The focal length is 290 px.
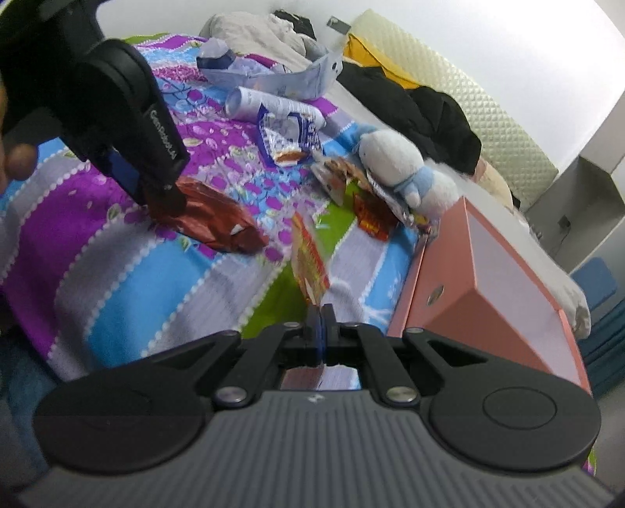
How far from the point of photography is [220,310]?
0.683 feet

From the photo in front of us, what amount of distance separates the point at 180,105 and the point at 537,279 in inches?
27.11

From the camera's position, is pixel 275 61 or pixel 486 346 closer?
pixel 486 346

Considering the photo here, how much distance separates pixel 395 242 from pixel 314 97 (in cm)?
35.7

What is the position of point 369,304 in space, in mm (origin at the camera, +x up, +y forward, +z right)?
(-71, 316, 59)

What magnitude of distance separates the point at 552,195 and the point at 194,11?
260.1cm

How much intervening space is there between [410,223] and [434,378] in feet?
1.276

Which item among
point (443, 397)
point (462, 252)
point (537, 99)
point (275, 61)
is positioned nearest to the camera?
point (443, 397)

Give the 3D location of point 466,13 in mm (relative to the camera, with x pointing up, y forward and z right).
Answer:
(1600, 1353, 1046)

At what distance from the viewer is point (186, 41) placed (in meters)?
0.580

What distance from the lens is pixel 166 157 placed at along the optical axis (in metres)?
0.124

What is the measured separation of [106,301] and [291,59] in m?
0.824

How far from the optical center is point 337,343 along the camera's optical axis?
95 millimetres

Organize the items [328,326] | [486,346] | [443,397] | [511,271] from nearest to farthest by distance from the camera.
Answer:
[443,397], [328,326], [486,346], [511,271]

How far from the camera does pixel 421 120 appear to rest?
842 millimetres

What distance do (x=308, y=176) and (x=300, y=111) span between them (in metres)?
0.158

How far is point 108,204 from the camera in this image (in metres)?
0.205

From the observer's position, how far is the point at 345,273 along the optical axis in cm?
32.5

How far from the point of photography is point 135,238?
0.659ft

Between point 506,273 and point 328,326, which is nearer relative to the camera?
point 328,326

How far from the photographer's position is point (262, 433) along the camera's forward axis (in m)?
0.045

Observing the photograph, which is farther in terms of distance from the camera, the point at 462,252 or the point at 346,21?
the point at 346,21

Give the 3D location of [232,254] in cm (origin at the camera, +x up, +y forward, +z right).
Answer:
(-1.1, 24.9, -7.5)
